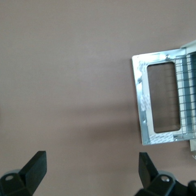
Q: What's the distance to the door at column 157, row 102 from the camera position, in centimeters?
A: The estimated depth of the door at column 157, row 102 from the camera is 52.6 centimeters.
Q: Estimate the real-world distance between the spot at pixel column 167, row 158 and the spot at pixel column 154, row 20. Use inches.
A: The straight-line distance between the spot at pixel column 167, row 158 and the spot at pixel column 154, row 20 is 18.8 inches.
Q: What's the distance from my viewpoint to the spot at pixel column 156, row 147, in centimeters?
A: The distance from the camera to the spot at pixel column 156, row 147 is 54.3 centimeters.
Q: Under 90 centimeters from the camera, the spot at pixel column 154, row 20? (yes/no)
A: yes
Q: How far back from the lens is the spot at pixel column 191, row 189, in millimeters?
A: The camera sees the spot at pixel column 191, row 189 at a depth of 87 millimeters.
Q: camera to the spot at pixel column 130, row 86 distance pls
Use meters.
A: The distance from the camera to the spot at pixel column 130, row 86 is 0.523 meters.
